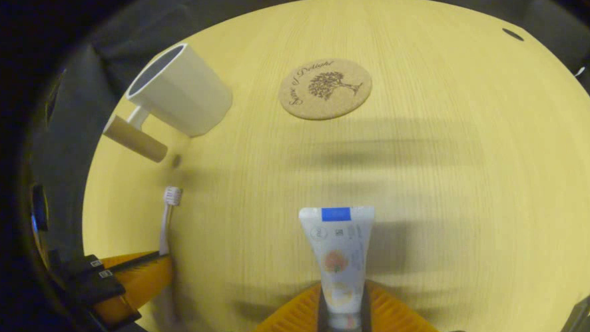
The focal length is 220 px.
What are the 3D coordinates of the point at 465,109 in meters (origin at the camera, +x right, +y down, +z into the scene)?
(0.152, -0.070, 0.148)

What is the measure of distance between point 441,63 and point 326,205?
21.8 cm

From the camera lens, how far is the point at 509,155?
0.386 feet

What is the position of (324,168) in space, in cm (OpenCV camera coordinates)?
(2.4, 0.2, 17.0)

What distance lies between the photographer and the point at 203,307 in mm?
164

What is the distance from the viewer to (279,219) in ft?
0.55

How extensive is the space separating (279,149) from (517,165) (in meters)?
0.22

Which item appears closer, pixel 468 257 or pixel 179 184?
pixel 468 257

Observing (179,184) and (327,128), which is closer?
(327,128)

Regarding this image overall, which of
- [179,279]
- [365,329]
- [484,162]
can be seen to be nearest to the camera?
[365,329]

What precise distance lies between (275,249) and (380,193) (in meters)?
0.10

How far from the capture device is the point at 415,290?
0.11 meters

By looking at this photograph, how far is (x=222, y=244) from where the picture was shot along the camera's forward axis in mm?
178

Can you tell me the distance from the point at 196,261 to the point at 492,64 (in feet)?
1.41

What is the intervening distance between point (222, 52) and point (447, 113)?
0.36m

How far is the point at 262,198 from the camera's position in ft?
0.59

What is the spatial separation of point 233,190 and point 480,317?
255 mm

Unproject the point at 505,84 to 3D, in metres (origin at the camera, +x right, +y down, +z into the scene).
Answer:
(0.227, -0.127, 0.139)

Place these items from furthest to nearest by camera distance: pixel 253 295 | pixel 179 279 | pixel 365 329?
pixel 179 279
pixel 253 295
pixel 365 329

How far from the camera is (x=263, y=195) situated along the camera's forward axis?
0.589 feet

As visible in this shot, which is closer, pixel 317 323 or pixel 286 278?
pixel 317 323

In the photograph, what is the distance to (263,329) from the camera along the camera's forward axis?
74 millimetres

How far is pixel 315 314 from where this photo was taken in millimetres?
88
